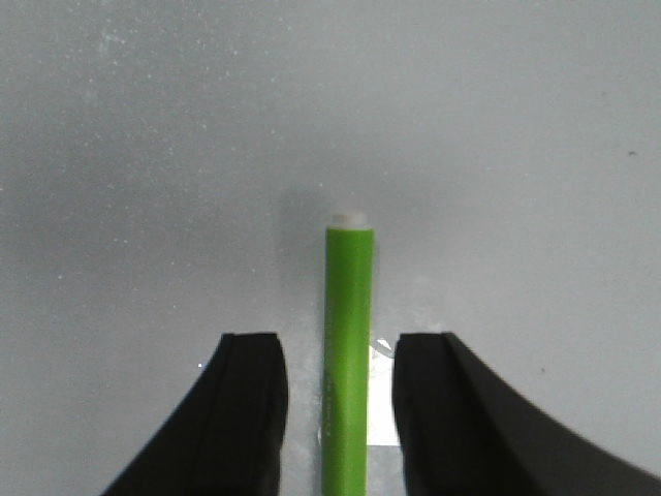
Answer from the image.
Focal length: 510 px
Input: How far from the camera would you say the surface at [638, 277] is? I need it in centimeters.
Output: 18.1 centimeters
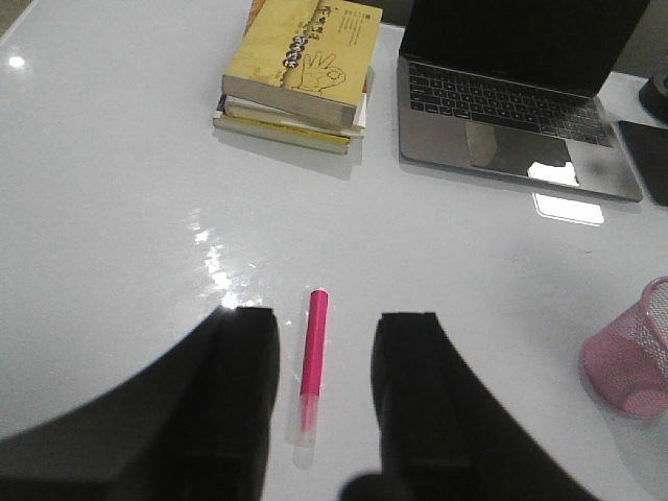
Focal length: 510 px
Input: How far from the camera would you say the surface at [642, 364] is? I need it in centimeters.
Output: 40.4 centimeters
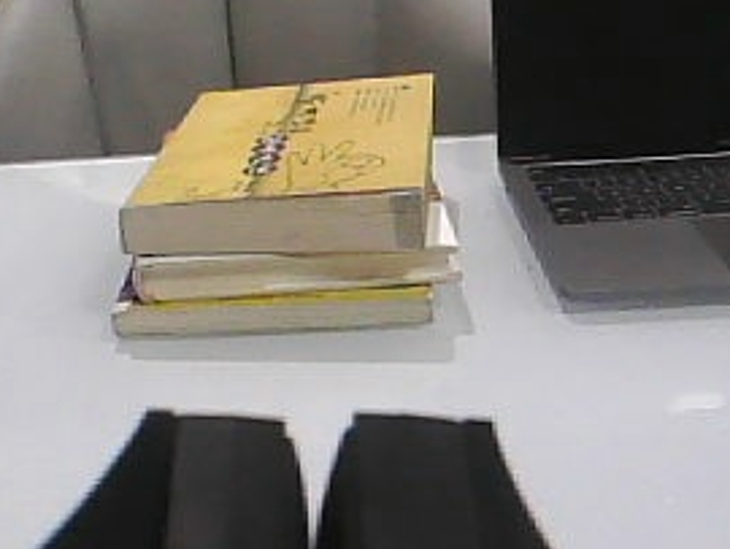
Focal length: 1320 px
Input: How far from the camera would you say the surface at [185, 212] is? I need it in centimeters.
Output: 62.0 centimeters
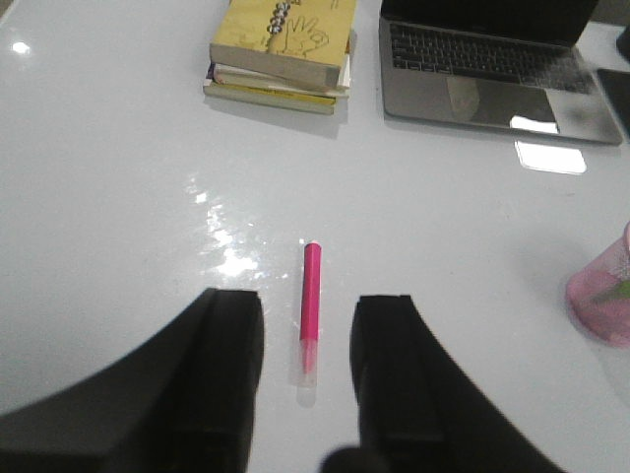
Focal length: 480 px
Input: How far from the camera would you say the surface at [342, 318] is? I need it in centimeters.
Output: 42.1 centimeters
